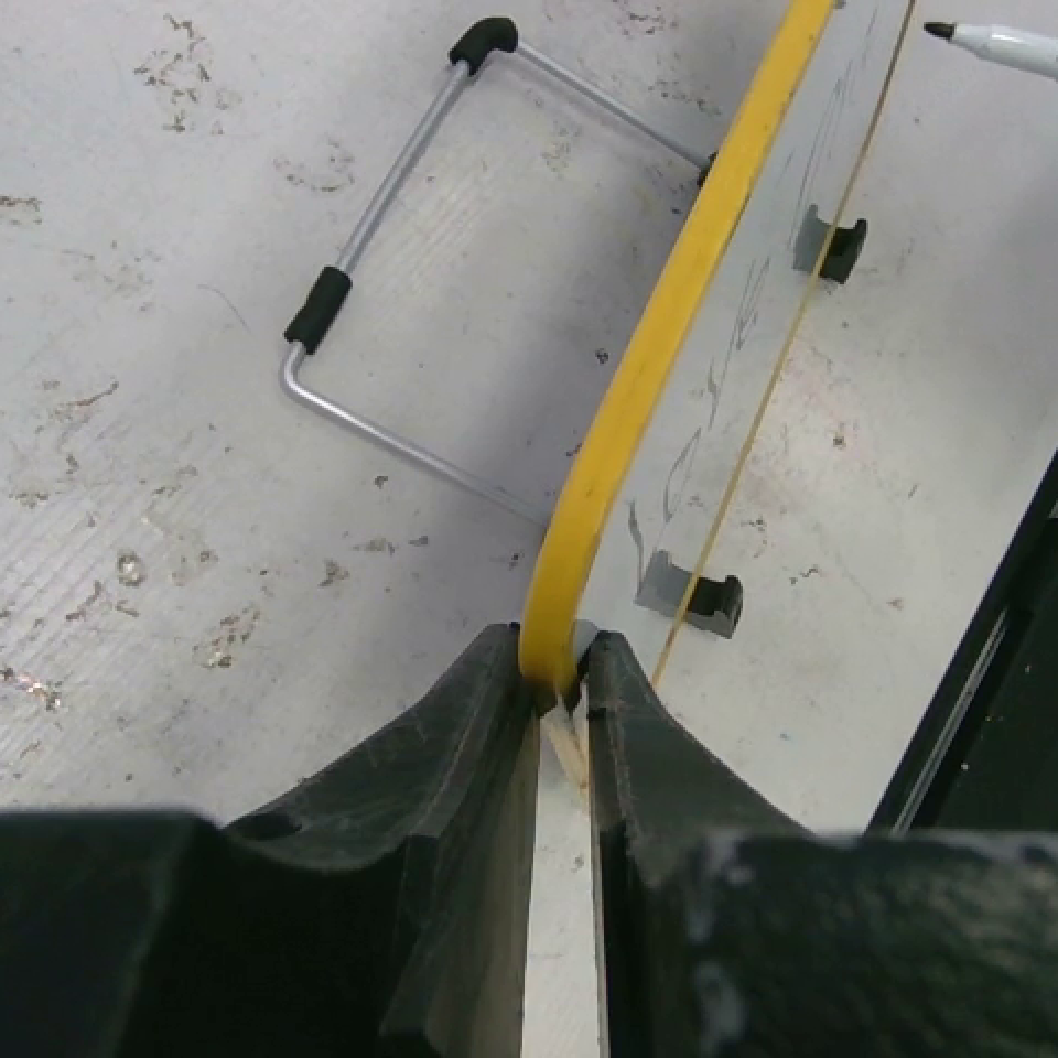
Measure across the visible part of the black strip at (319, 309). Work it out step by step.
True size ≈ 2.6 cm
Endpoints: (300, 340), (343, 271)
Size in pixels = √((343 − 300)² + (340 − 271)²) = 81 px
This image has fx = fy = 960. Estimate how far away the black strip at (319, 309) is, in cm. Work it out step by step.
Depth = focal length × true size ÷ size in pixels = 960 × 2.6 ÷ 81 = 30.8 cm
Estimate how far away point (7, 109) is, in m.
0.266
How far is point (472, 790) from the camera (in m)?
0.088
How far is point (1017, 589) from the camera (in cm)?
42.7
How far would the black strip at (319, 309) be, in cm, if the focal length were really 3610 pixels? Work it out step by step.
Depth = focal length × true size ÷ size in pixels = 3610 × 2.6 ÷ 81 = 115.9 cm
